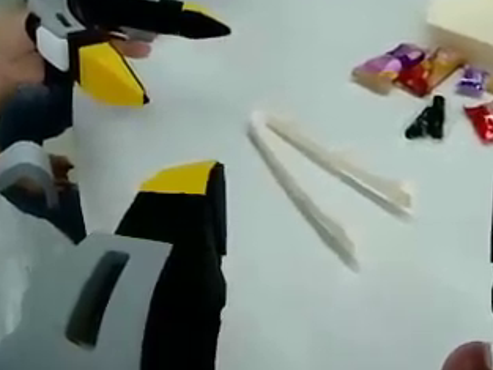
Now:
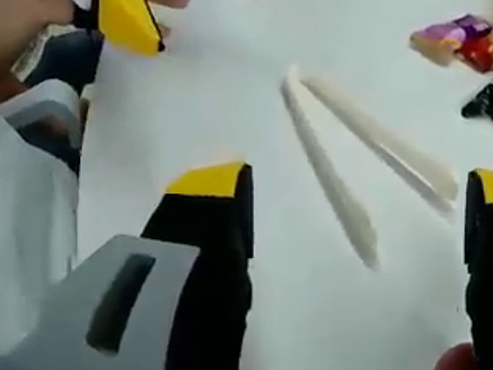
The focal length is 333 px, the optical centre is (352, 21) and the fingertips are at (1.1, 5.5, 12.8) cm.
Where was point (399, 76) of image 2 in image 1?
[345, 108]
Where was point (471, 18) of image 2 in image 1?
[405, 47]
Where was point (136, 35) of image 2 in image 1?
[121, 92]
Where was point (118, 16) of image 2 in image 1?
[101, 76]
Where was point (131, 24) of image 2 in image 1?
[115, 82]
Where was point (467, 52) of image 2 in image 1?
[404, 80]
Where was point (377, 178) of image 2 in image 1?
[344, 199]
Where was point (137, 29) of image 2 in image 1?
[122, 86]
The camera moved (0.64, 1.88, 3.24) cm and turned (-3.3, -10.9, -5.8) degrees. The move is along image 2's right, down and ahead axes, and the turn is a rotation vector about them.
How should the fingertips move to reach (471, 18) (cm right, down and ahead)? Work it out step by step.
Match in image 1: (405, 47)
Lens distortion: small
With the camera's turn undone = (405, 47) rotated by (3.3, 10.9, 5.8) degrees = (470, 37)
Disparity in y = 37 - 18 = 19 px
Pixels from centre = 37 - 21 = 16 px
Depth = (focal length * move down - pixels from centre * move ahead) / disparity = (333 * 1.88 - 16 * 3.24) / 19 = (626.04 - 51.84) / 19 = 574.2 / 19 = 30.2 cm
Right of the camera: about 11.3 cm
Down from the camera: about -0.3 cm
Offset = (right, down, depth) - fingertips = (11.3, -0.3, 30.2) - (1.1, 5.5, 12.8) = (10.2, -5.8, 17.4) cm
If I closed now, would that point be between the fingertips? no
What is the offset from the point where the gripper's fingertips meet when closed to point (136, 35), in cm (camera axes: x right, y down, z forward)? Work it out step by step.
Match in image 1: (121, 92)
Lens distortion: too large to triangulate
Depth: about 15.6 cm
Right of the camera: about -12.0 cm
Down from the camera: about 0.8 cm
Offset = (right, down, depth) - fingertips = (-12.0, 0.8, 15.6) - (1.1, 5.5, 12.8) = (-13.1, -4.7, 2.8) cm
If I closed now, would that point be between the fingertips? no
